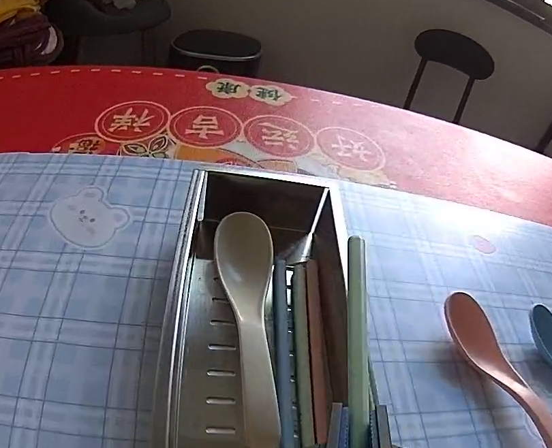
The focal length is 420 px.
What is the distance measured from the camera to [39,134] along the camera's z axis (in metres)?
0.35

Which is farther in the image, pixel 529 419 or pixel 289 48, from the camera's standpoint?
pixel 289 48

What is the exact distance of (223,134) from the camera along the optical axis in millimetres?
391

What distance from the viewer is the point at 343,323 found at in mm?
209

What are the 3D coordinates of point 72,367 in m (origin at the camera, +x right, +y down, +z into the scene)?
(-0.110, 0.068, 0.194)

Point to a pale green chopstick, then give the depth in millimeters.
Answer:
(357,344), 136 millimeters

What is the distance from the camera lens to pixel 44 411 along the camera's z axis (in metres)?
0.17

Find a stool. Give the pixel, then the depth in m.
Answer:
(452, 59), 1.088 m

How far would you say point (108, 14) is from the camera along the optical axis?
0.79 meters

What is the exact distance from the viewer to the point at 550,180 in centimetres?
50.4

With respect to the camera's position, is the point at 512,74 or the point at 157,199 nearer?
the point at 157,199

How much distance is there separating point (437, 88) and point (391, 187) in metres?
1.00

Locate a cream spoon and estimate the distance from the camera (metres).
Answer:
(245, 325), 0.210 metres

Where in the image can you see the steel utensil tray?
[182,331]

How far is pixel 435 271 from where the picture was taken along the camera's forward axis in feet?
0.98

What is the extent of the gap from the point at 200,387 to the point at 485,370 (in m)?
0.17

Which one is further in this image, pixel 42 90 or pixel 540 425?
pixel 42 90

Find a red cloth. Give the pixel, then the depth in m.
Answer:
[292, 121], 0.438 m

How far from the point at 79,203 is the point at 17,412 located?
0.16m

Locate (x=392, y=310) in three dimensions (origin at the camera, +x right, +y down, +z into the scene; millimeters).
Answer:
(76, 56, 262)

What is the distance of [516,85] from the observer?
120.5cm

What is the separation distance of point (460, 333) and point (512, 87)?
1.30m
